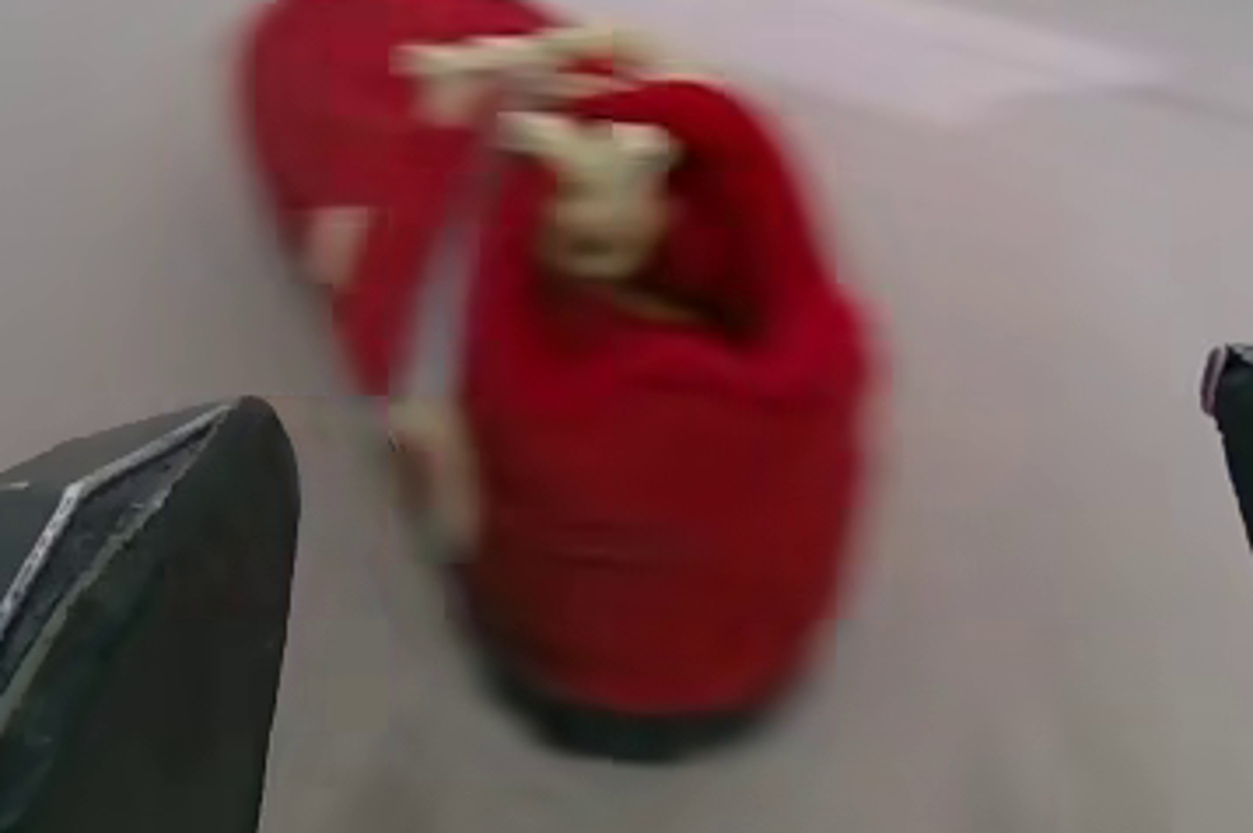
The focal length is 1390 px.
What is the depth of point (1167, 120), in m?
0.305
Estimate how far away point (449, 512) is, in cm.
16.3
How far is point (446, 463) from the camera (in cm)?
16.0
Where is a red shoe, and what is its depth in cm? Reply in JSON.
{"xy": [607, 337], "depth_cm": 16.0}
